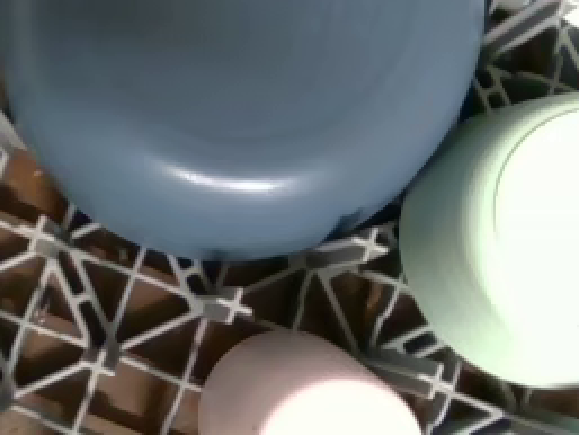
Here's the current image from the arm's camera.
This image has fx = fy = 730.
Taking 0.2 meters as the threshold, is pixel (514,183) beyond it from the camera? yes
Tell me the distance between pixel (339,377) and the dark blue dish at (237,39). They're about 0.120 meters apart.
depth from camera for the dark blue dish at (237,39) The dark blue dish at (237,39) sits about 0.255 meters away.
